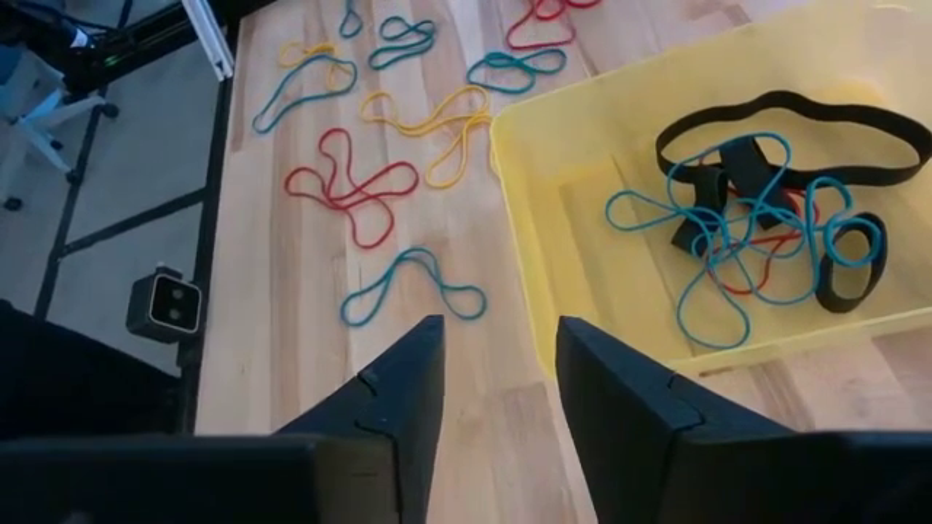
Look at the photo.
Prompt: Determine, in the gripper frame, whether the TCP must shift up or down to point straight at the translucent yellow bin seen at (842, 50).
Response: Up

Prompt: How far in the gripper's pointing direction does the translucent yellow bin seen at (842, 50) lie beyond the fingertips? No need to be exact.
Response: 23 cm

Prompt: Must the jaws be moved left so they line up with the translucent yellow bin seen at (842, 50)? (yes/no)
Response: No

